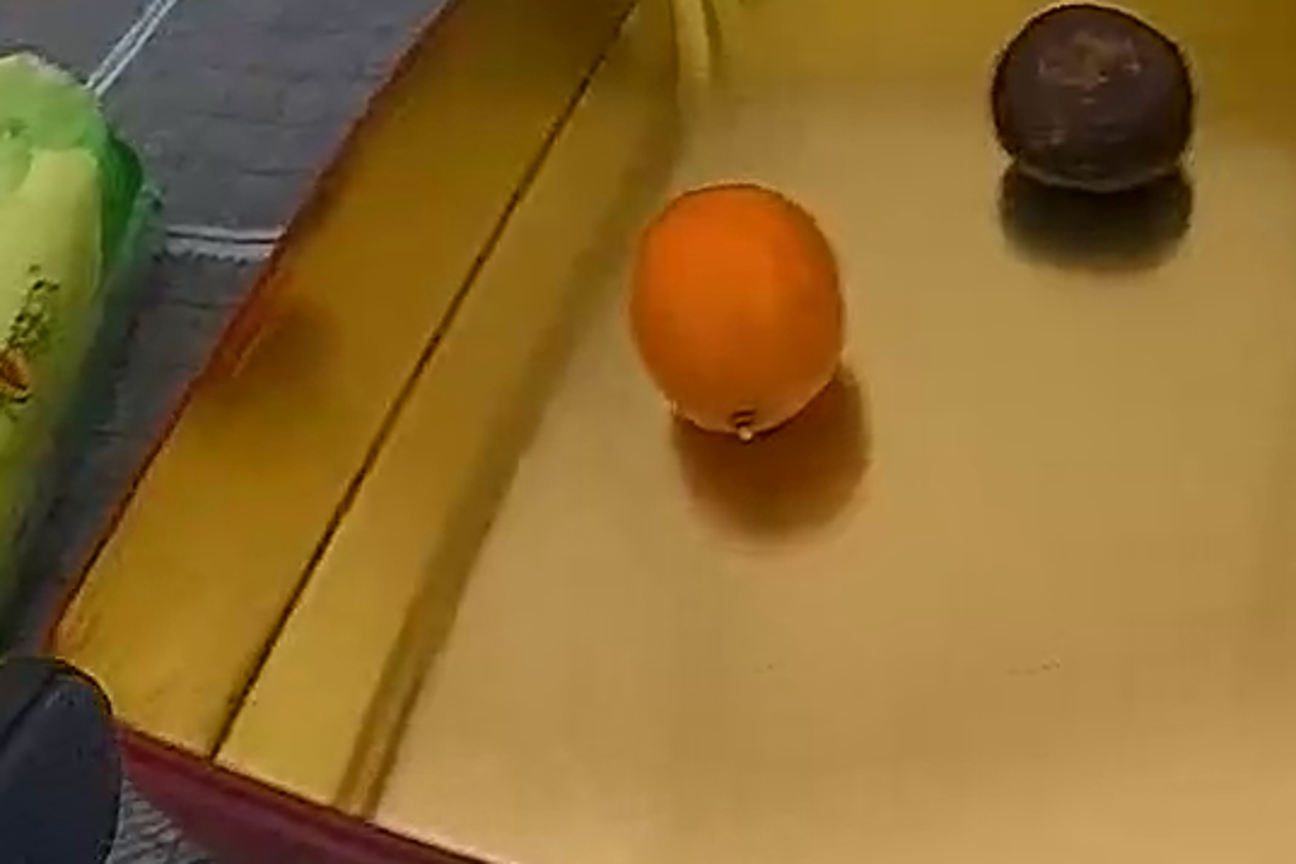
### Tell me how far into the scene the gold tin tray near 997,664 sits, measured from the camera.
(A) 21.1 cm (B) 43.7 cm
A

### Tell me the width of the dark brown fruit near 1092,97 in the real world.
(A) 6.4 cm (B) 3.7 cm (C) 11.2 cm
B

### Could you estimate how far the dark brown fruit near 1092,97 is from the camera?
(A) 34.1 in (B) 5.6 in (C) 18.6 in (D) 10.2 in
D

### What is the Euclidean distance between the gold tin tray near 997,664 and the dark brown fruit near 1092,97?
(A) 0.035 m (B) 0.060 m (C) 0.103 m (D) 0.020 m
C

